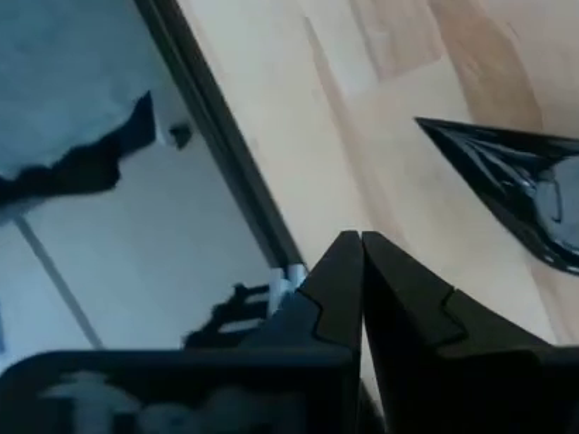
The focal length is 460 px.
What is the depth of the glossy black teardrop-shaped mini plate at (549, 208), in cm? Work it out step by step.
Actual size ≈ 4.4 cm
Edges: (542, 261), (560, 139)
Apparent size = √((560 − 542)² + (261 − 139)²) = 123 px
Distance = focal length × actual size ÷ apparent size = 460 × 4.4 ÷ 123 = 16.5 cm
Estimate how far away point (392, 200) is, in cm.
19.1
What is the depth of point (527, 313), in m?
0.186
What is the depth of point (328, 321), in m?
0.064
